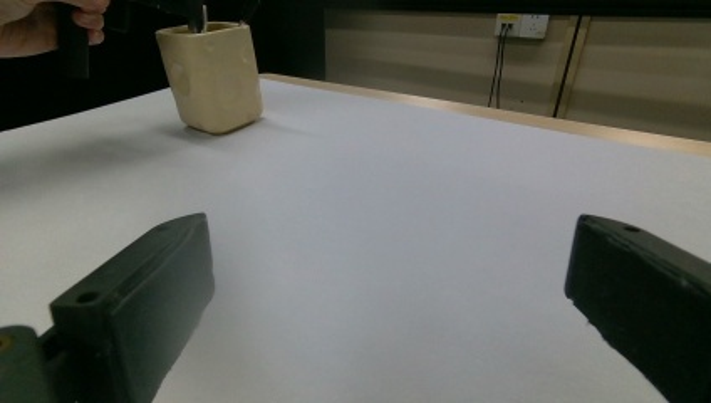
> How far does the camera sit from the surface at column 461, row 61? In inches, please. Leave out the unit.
56.9
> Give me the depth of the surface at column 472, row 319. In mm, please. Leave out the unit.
189
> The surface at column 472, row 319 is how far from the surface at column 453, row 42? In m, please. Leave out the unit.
1.455
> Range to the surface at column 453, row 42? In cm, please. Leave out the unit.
143.1
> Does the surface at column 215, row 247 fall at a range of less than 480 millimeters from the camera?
Yes.
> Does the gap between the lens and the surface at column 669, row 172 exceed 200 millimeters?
Yes.
